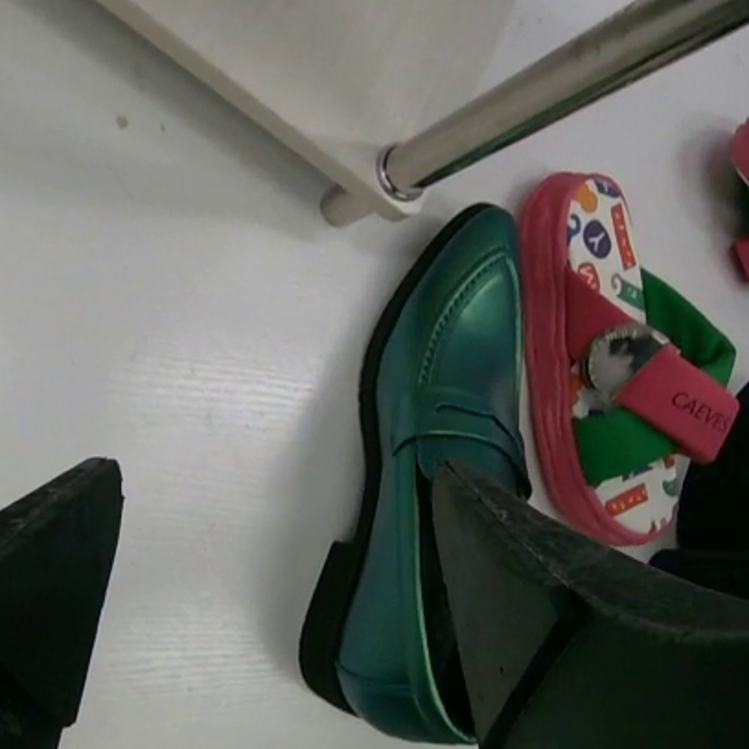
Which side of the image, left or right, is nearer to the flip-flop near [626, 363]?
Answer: right
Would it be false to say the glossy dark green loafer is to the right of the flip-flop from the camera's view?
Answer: yes
